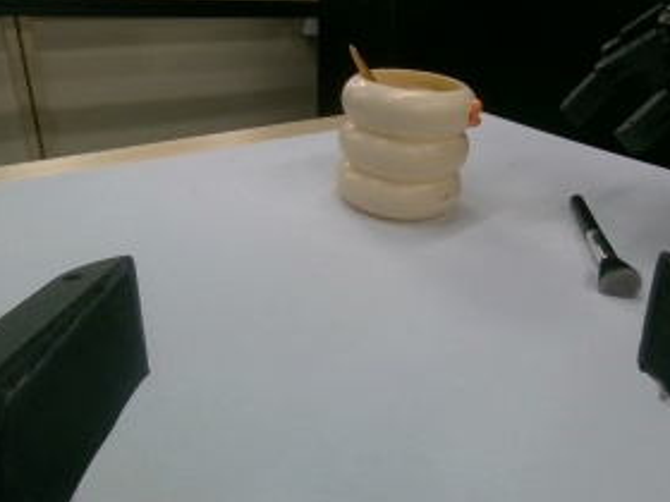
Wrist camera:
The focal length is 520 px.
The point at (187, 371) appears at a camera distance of 24.5 centimetres.
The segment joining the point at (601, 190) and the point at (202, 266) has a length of 38.6 centimetres.
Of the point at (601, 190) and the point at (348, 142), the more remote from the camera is the point at (601, 190).
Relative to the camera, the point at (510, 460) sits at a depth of 21.5 centimetres.
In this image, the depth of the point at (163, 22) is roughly 152.0 centimetres.
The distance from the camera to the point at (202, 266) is 32.5 centimetres.
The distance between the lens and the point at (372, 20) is 154.8 centimetres.
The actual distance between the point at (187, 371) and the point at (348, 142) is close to 21.6 centimetres.
